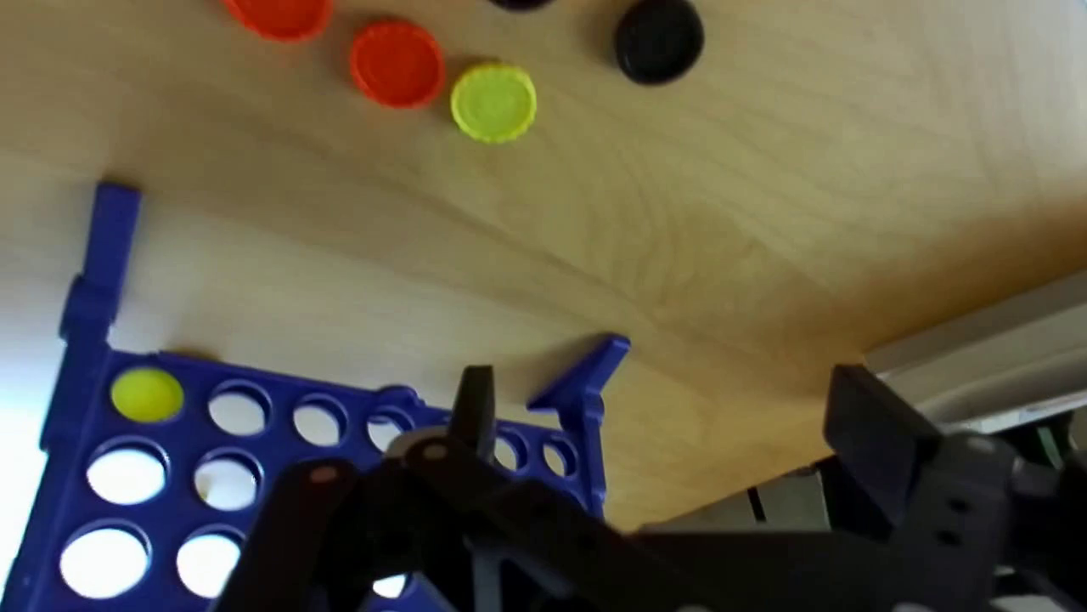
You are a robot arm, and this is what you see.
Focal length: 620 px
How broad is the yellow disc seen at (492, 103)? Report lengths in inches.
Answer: About 1.2 inches across.
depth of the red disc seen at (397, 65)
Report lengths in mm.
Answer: Estimated at 215 millimeters.
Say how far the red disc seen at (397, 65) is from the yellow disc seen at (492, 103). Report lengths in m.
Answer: Roughly 0.036 meters in a straight line.
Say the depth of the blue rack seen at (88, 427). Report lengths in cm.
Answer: The blue rack seen at (88, 427) sits about 24.2 centimeters away.
